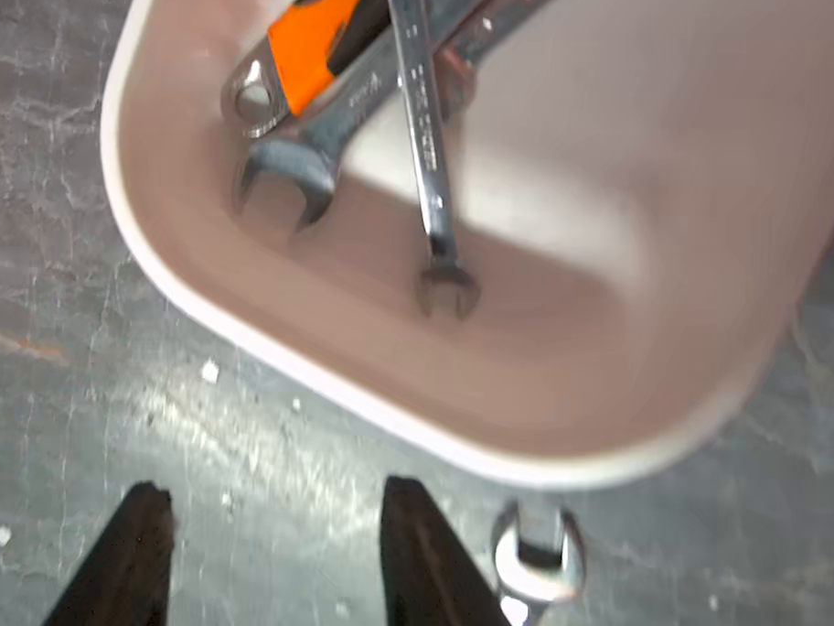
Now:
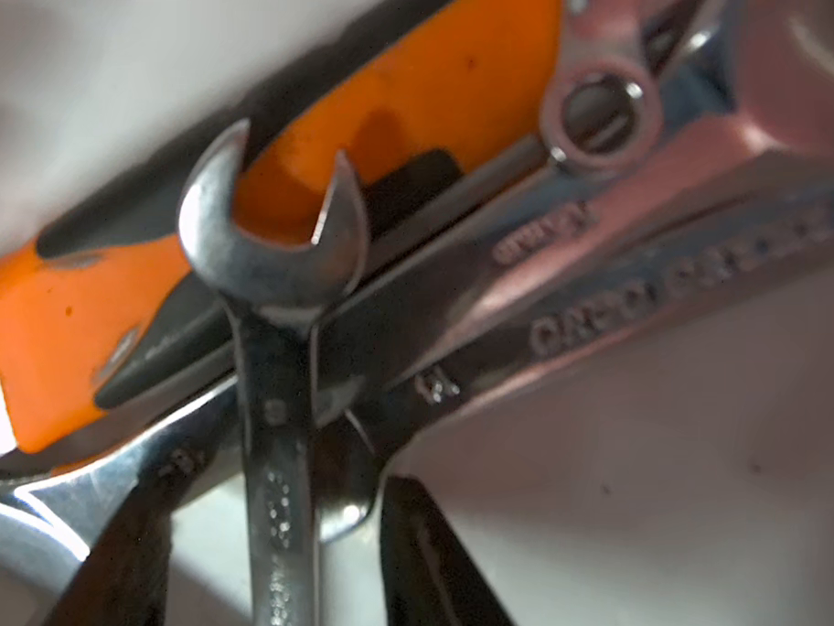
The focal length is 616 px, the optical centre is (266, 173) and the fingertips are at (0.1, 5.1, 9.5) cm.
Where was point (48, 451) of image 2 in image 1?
[305, 107]
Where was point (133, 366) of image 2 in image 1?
[343, 46]
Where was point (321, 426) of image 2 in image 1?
[434, 49]
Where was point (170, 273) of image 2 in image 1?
out of view
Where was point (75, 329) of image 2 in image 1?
[315, 34]
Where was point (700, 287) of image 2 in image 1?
out of view
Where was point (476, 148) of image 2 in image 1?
out of view
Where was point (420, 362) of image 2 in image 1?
[472, 7]
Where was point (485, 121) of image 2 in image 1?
out of view
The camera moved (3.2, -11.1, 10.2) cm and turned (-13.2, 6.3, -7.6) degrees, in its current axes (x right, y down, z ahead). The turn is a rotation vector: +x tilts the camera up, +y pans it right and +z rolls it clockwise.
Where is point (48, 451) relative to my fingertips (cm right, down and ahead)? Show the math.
In image 1: (305, 107)
Lens distortion: small
With the camera's turn undone = (305, 107) rotated by (13.2, -6.3, 7.6) degrees = (256, -41)
Shift in y = -41 − 451 = -492 px
Pixels from centre = -41 − 173 = -214 px
Depth = (focal length × move down − pixels from centre × move ahead) ÷ shift = (616 × (-11.1) − (-214) × 10.2) ÷ (-492) = (-6837.6 − (-2182.8)) ÷ (-492) = -4654.8 ÷ (-492) = 9.5 cm
Right of the camera ≈ -3.3 cm
Down from the camera ≈ 4.0 cm
From the fingertips = (right, down, depth) − fingertips = (-3.3, 4.0, 9.5) − (0.1, 5.1, 9.5) = (-3.4, -1.1, 0.0) cm
Between the fingers? maybe
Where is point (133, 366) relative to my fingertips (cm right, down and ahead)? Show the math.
In image 1: (343, 46)
Lens distortion: small
With the camera's turn undone = (343, 46) rotated by (13.2, -6.3, 7.6) degrees = (305, -102)
Shift in y = -102 − 366 = -468 px
Pixels from centre = -102 − 173 = -275 px
Depth = (focal length × move down − pixels from centre × move ahead) ÷ shift = (616 × (-11.1) − (-275) × 10.2) ÷ (-468) = (-6837.6 − (-2805)) ÷ (-468) = -4032.6 ÷ (-468) = 8.6 cm
Right of the camera ≈ -1.9 cm
Down from the camera ≈ 2.5 cm
From the fingertips = (right, down, depth) − fingertips = (-1.9, 2.5, 8.6) − (0.1, 5.1, 9.5) = (-2.0, -2.6, -0.9) cm
Between the fingers? no
